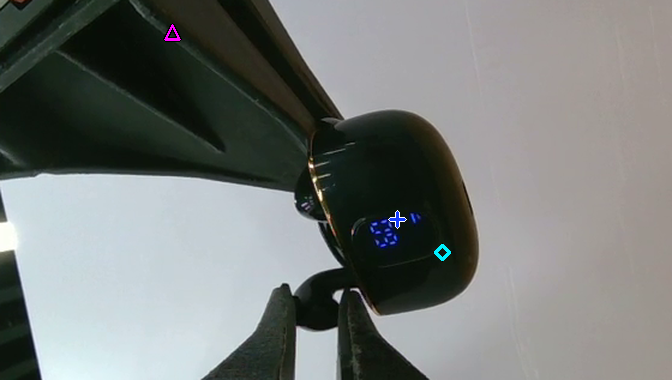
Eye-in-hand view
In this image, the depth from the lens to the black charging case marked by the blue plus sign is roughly twelve centimetres.
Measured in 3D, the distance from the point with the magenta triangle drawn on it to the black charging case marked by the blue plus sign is six centimetres.
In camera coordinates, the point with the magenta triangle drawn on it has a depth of ten centimetres.
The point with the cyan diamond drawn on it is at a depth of twelve centimetres.
